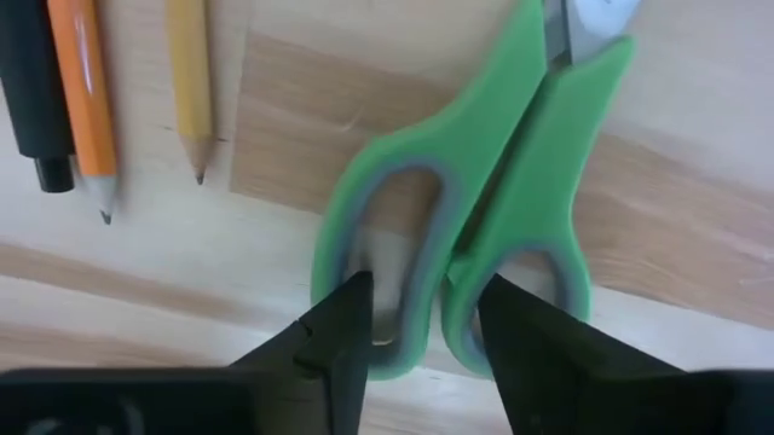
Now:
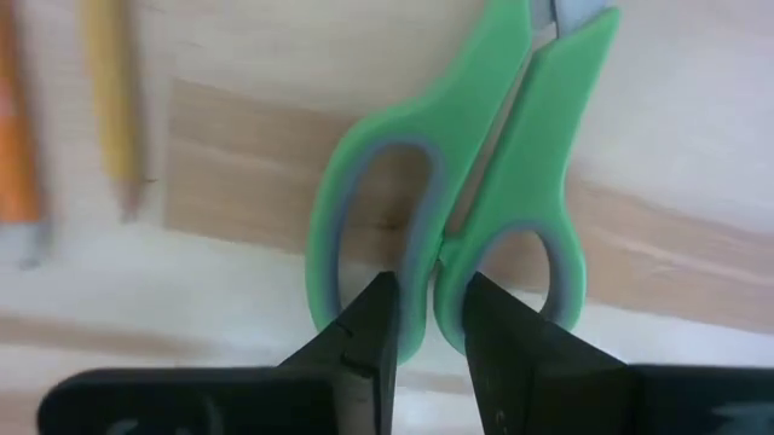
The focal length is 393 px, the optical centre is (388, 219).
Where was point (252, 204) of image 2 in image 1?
[321, 170]
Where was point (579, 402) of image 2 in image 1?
on the gripper
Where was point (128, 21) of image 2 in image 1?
out of view
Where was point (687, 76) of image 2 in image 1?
out of view
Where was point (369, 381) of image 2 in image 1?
on the gripper
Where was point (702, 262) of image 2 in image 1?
out of view
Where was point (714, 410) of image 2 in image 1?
on the gripper
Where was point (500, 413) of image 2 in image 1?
on the gripper
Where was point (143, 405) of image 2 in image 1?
on the gripper
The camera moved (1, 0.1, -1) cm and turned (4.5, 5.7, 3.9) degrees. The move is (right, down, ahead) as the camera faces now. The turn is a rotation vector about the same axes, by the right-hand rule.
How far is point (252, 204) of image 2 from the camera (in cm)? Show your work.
Match in image 1: (321, 170)
Lens distortion: small
Without the rotation = (321, 170) rotated by (-4.5, -5.7, -3.9) degrees = (278, 206)
Parallax in x = 278 − 252 = 26 px
Pixels from centre = 278 − 388 = -110 px
Depth = (focal length × move right − pixels from centre × move ahead) ÷ parallax = (393 × 1 − (-110) × (-1)) ÷ 26 = (393 − 110) ÷ 26 = 283 ÷ 26 = 10.9 cm
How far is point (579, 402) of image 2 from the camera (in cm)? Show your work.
Match in image 1: it moves with the camera, so can't triangulate
Estimated depth ≈ 4.8 cm
